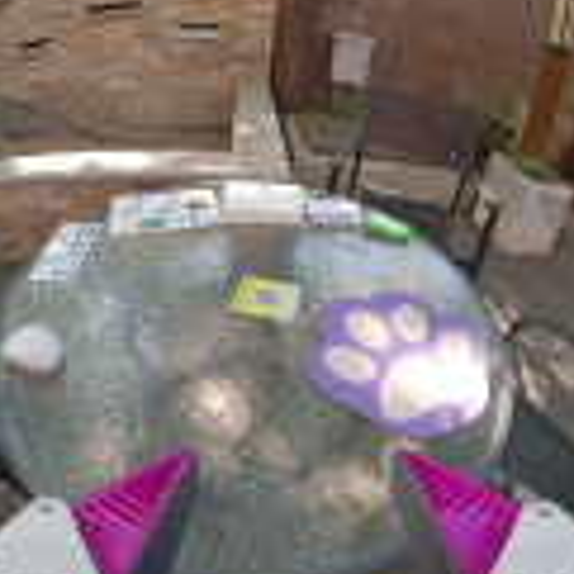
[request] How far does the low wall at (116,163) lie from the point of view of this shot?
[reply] It's about 159 centimeters away.
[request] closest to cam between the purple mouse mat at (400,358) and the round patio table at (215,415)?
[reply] The round patio table is in front.
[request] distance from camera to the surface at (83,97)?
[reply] Looks like 293 centimeters.
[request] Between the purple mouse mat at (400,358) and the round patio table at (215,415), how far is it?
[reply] Straight line: 26 centimeters.
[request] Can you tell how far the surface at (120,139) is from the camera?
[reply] The surface at (120,139) sits about 304 centimeters away.
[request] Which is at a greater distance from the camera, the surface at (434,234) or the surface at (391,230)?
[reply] The surface at (434,234).
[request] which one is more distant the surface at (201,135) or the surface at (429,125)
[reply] I'd go with the surface at (201,135).
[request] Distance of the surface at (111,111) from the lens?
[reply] About 306 centimeters from the camera.
